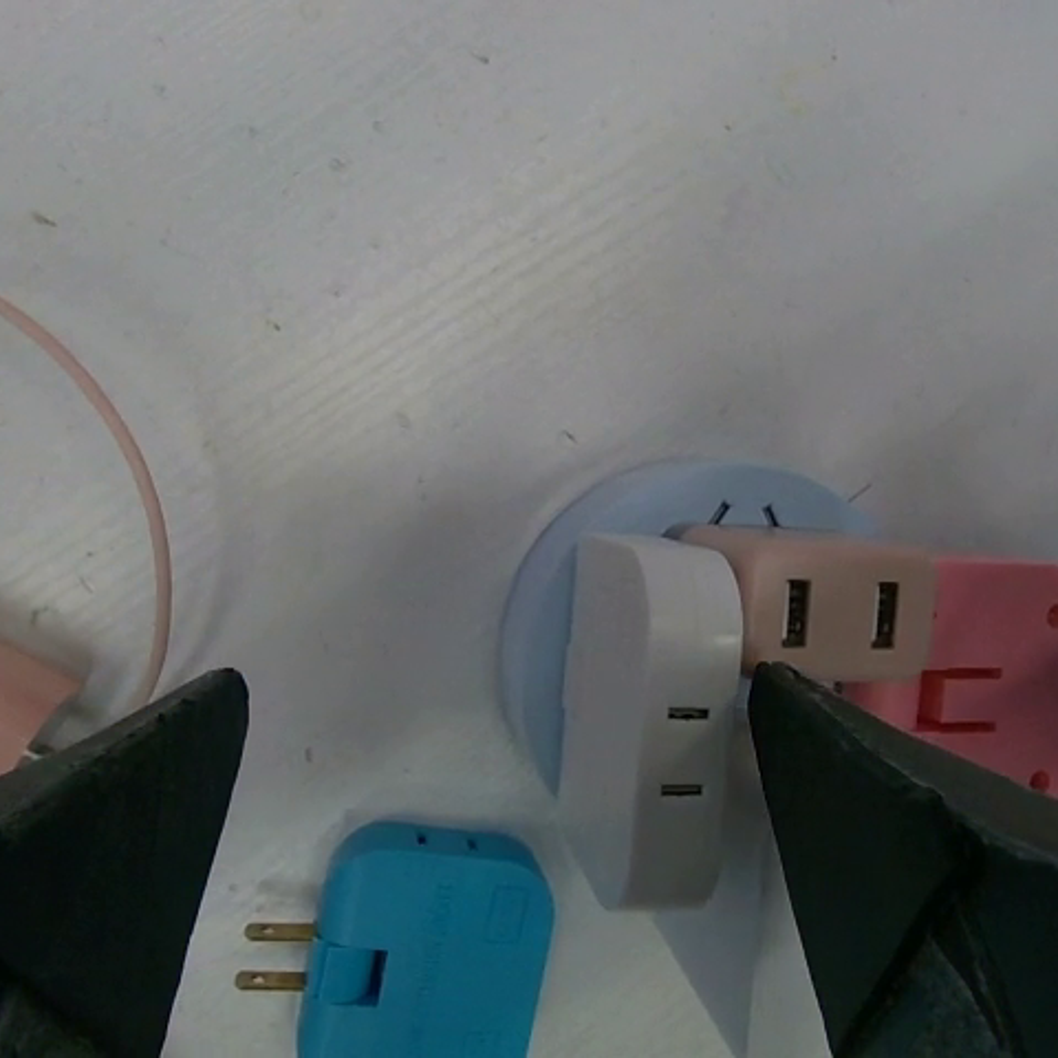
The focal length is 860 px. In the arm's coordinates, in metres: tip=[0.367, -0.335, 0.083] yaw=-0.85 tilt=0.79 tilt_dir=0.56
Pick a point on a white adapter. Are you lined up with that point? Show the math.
White adapter: at (649, 715)
Where the gripper would land if lowered vertically: (465, 615)
Error right in the image ≈ 0.021 m
Error up in the image ≈ -0.003 m
Image right, in the arm's axes = (cos(yaw), sin(yaw)) = (cos(-0.85), sin(-0.85)) = (0.660, -0.751)
Image up, in the arm's axes = (-sin(yaw), cos(yaw)) = (0.751, 0.660)
Move = error right · image right + error up · image up = 0.021 · (0.660, -0.751) + (-0.003) · (0.751, 0.660) = (0.012, -0.018) m
Goal = tip + move = (0.367, -0.335) + (0.012, -0.018) = (0.379, -0.353) m
Distance to move = √(0.012² + (-0.018)²) = 0.022 m
Lined up (within 0.02 m)? 0.022 ≥ 0.02, so no
